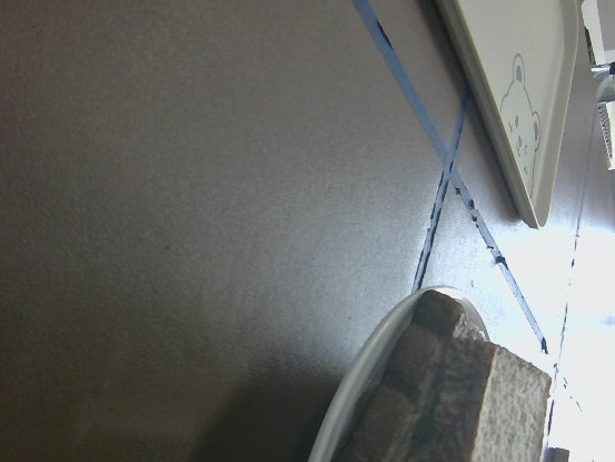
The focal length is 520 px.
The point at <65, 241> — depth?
122 millimetres

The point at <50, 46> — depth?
118 millimetres

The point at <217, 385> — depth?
162 millimetres

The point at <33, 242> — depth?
116 millimetres

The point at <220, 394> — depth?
163 millimetres

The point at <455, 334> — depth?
186 millimetres

